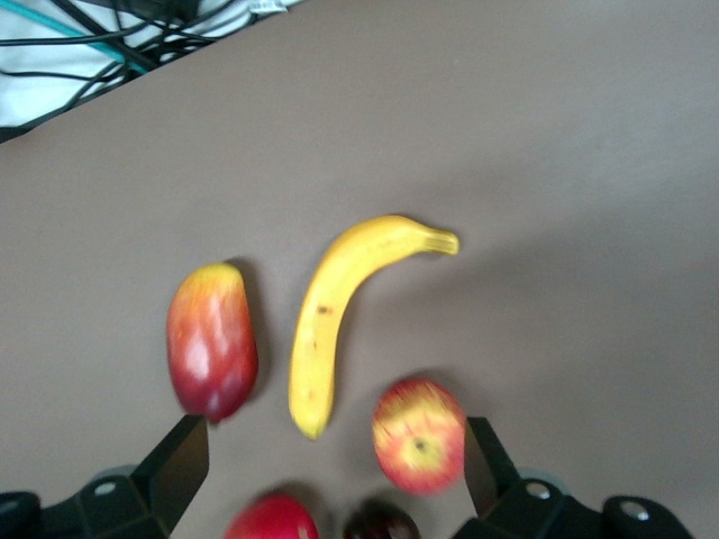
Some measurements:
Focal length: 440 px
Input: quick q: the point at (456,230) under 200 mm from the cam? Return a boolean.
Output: False
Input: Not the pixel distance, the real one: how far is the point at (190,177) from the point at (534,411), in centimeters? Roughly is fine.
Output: Roughly 34 cm
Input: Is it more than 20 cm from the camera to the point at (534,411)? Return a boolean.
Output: True
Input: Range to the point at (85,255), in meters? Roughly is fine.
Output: Roughly 0.37 m
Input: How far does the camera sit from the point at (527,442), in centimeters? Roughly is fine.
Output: Roughly 35 cm
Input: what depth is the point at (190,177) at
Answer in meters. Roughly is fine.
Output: Roughly 0.35 m
